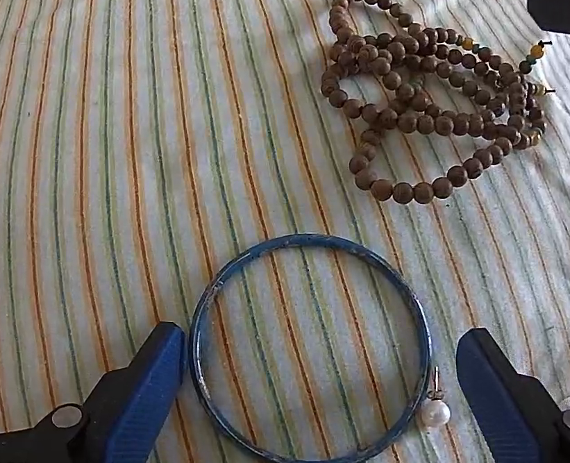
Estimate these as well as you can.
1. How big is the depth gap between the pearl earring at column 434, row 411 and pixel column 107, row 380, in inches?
1.0 in
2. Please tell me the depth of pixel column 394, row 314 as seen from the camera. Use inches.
4.9 in
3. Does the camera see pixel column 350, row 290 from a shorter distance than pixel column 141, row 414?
no
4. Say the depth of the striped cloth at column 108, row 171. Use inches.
5.2 in
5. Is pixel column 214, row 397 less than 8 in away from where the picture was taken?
yes
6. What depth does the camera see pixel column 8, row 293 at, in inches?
4.6 in
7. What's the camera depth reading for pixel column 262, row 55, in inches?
6.1 in
